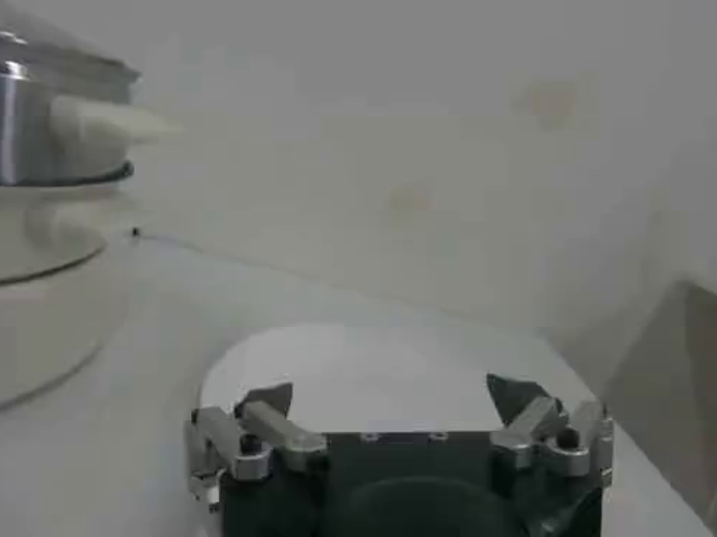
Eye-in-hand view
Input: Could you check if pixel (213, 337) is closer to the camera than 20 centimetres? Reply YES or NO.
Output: NO.
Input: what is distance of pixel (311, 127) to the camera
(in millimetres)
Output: ~654 millimetres.
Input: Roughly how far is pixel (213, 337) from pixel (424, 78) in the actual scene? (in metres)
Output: ~0.430 metres.
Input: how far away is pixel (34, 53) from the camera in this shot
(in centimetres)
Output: ~25.1 centimetres.
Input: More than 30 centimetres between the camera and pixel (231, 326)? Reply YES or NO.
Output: YES.
